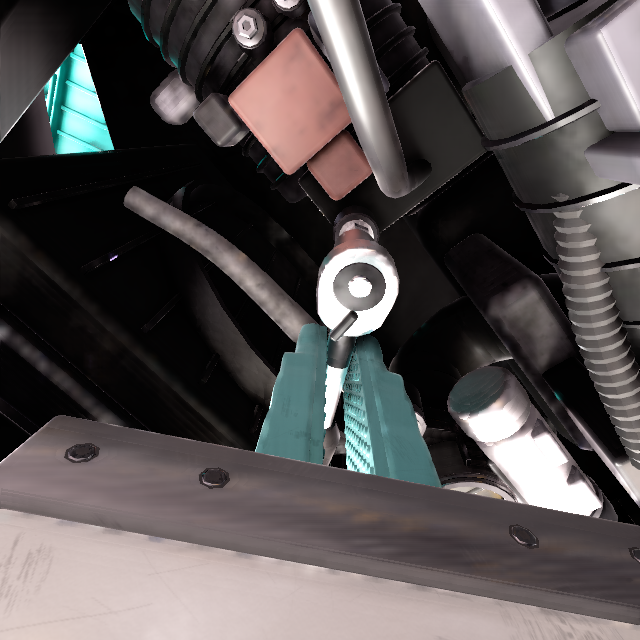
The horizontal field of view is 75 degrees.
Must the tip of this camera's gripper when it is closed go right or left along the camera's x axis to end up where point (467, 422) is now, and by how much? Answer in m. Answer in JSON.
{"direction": "right", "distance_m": 0.062}

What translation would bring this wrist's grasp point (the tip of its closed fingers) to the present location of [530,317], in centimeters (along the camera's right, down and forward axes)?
(10.3, -1.6, 3.2)

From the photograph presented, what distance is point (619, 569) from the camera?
0.065 metres

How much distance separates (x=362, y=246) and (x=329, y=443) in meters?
0.092

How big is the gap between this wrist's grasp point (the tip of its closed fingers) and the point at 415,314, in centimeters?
51.6

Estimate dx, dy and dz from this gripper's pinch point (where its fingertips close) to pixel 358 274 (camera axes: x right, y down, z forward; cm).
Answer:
(0.7, -3.1, -4.0)

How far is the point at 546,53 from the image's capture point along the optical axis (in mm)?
105

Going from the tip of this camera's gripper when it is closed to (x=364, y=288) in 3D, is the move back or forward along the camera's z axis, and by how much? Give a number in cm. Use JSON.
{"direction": "back", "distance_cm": 4.0}

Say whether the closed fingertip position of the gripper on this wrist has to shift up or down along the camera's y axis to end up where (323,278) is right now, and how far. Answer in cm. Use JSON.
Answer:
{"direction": "up", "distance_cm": 3.0}

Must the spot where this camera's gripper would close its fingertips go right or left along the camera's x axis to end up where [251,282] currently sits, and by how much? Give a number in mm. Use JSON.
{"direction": "left", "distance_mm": 49}

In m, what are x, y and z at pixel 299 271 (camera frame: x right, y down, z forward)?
(-0.028, -0.065, 0.560)

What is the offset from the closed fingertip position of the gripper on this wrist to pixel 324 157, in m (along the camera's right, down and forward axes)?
(-0.005, -0.094, 0.017)

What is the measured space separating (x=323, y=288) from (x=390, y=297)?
24mm

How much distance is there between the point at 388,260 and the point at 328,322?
3.2 cm

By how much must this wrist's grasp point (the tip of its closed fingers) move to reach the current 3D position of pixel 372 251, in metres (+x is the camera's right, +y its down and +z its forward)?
(0.011, -0.039, -0.043)

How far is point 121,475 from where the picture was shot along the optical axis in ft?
0.203

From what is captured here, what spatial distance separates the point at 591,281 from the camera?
5.30 inches

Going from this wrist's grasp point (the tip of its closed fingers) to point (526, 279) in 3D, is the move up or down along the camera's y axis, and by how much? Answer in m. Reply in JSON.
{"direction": "up", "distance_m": 0.036}

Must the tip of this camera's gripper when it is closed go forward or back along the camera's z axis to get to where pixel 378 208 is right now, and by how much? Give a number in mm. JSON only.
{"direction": "forward", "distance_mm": 44}

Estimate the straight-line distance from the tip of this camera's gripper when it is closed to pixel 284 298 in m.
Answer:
0.088
